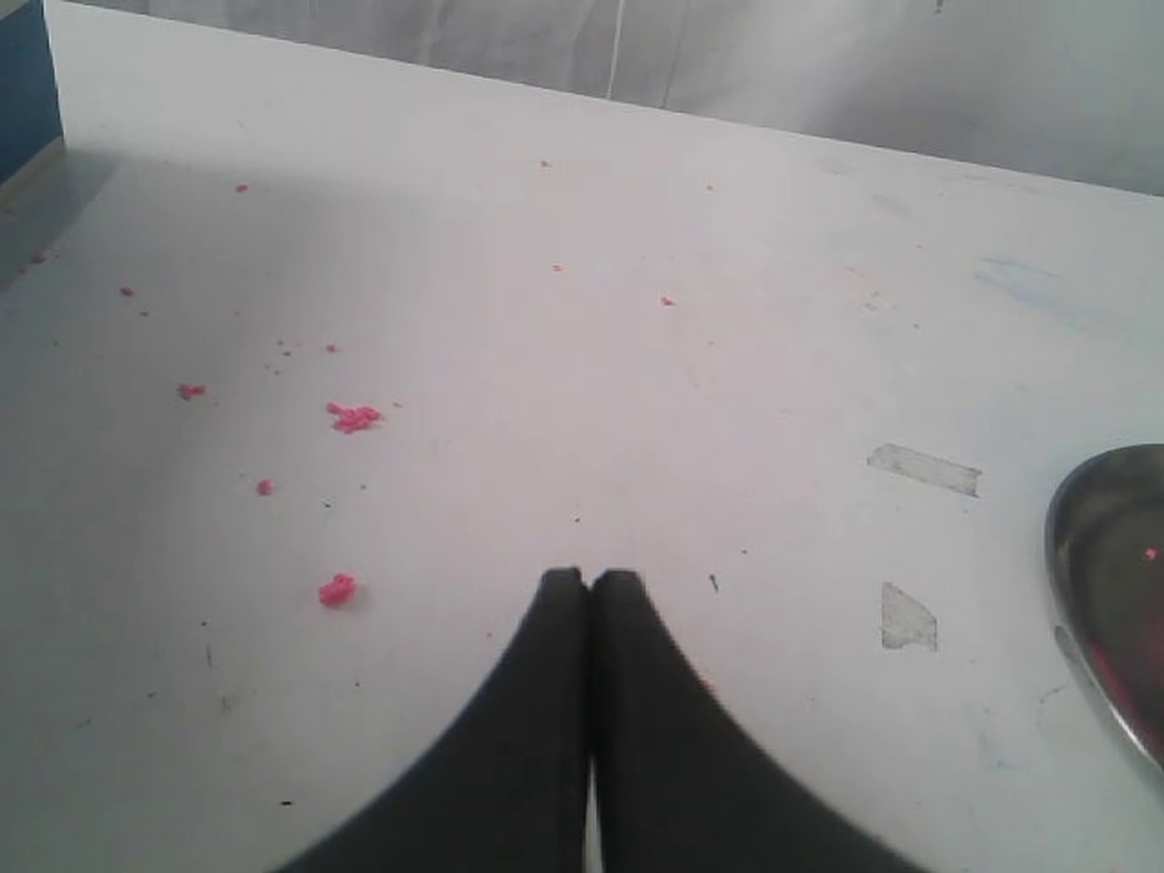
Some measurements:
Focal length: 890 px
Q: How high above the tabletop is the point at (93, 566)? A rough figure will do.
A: 0 centimetres
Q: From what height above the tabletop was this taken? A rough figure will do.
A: 25 centimetres
